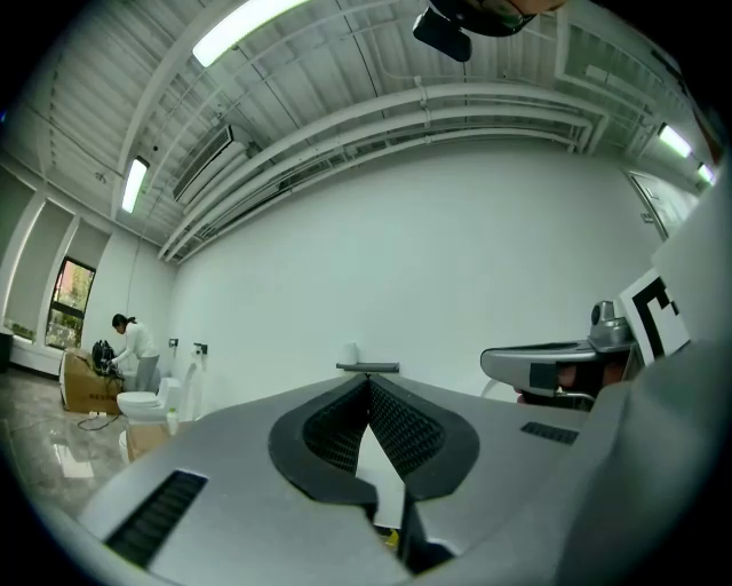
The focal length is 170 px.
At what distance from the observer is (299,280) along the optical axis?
123.7 centimetres

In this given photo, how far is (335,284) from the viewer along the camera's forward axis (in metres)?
1.12

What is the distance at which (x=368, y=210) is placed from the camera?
124.0 centimetres

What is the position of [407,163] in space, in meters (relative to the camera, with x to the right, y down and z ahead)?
(0.362, -1.119, 1.293)

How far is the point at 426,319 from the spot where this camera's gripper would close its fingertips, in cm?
82.9

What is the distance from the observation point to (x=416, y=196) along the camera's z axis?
1147 millimetres

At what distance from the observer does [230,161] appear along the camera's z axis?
1208mm

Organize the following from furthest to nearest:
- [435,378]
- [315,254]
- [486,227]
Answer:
1. [315,254]
2. [486,227]
3. [435,378]

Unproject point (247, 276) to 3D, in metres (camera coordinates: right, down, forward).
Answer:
(-1.157, -0.138, 1.488)

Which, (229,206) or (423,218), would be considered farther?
(229,206)

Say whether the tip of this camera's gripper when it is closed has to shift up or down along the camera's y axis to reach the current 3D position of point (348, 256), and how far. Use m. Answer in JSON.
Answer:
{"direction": "up", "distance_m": 0.283}

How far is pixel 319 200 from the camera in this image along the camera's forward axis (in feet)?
4.82

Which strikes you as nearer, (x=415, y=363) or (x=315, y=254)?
(x=415, y=363)

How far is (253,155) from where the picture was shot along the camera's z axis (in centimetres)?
127.6

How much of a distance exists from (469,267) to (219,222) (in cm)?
293.0

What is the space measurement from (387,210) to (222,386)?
2124 millimetres

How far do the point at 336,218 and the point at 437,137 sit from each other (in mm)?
1098

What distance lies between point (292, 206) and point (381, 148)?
1024 millimetres

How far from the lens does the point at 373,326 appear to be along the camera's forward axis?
94.7 cm

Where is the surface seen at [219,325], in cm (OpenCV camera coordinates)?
(-153.3, 36.5, 146.0)

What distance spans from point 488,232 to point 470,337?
0.65m

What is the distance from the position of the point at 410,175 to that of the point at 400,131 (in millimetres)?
458

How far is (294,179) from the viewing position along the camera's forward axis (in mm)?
1604

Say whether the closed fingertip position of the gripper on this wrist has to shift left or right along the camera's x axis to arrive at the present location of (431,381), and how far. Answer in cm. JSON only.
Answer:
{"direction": "right", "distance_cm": 31.6}

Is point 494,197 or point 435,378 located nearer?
point 435,378

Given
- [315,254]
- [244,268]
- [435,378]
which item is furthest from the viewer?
[244,268]

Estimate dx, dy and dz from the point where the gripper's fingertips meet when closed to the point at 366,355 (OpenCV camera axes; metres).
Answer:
(-0.007, 0.303, 0.804)
